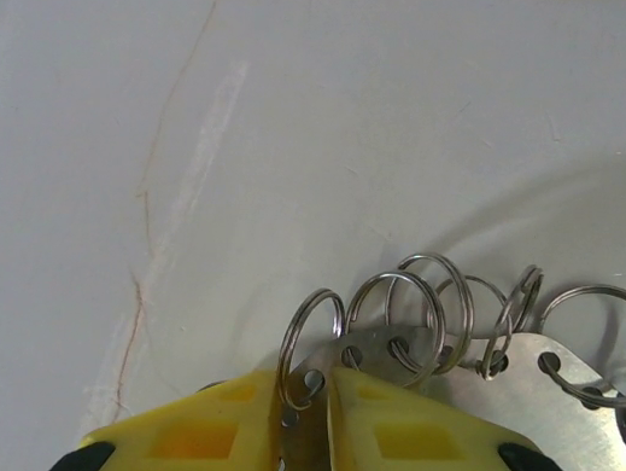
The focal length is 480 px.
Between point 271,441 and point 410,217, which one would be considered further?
point 410,217

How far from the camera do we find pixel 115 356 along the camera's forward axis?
104 mm

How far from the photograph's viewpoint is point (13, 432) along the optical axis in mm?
103

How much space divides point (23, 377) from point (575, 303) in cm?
12.0

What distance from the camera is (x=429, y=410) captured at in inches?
2.96

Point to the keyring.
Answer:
(502, 359)

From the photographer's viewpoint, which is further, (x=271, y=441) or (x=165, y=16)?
(x=165, y=16)

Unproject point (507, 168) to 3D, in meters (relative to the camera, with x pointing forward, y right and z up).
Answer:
(0.102, 0.042, 0.014)

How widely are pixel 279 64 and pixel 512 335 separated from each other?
0.078m

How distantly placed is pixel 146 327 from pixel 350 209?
52mm

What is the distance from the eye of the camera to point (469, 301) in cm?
9.9

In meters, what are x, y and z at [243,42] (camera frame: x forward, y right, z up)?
(0.110, -0.016, 0.045)

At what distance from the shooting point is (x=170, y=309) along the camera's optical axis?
0.104m

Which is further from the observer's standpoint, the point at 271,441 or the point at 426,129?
the point at 426,129

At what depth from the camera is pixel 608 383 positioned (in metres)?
0.095

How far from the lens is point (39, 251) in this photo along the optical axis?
108 mm

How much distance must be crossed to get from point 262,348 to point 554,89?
8.5 centimetres

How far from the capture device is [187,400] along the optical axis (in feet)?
0.254
